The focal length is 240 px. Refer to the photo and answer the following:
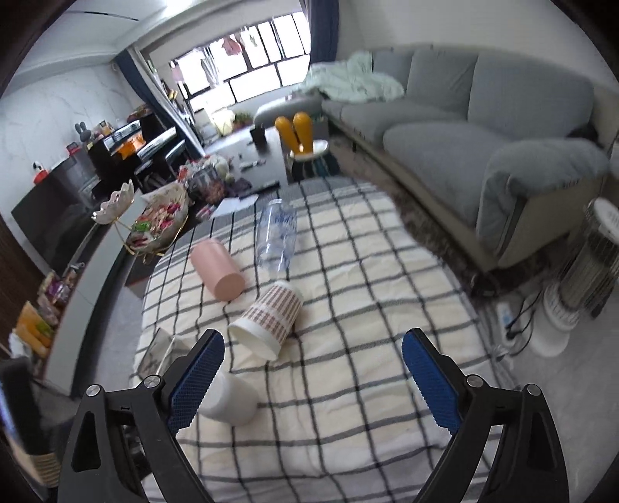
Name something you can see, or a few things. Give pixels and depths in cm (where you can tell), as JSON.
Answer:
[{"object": "snack tray", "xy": [159, 224], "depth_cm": 67.9}, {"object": "clear plastic bottle", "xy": [277, 235]}, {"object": "cluttered low table", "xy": [252, 162], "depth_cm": 106.3}, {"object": "pink cup", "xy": [219, 272], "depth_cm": 35.1}, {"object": "heater", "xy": [588, 266]}, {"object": "grey sofa", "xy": [484, 127], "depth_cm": 81.7}]

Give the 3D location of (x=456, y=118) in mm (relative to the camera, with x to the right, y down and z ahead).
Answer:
(818, -845, 989)

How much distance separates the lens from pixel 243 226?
513 mm

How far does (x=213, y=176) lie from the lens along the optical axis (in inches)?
31.57

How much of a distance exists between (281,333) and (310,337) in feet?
0.150

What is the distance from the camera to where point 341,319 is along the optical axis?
0.309 m

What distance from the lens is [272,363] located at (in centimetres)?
28.9

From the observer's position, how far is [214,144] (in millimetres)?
3421

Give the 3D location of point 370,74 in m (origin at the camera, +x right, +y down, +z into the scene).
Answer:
(0.525, -1.782, 1.631)

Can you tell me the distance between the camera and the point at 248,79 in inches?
130.21

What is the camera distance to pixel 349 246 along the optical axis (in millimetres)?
394

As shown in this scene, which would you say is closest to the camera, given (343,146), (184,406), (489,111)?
(184,406)

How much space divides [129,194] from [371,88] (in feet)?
6.066

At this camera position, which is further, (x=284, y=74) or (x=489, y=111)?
(x=284, y=74)

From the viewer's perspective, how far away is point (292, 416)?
237 mm

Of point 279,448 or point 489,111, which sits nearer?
point 279,448

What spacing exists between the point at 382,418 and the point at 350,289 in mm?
182

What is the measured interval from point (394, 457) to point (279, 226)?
35.8 centimetres
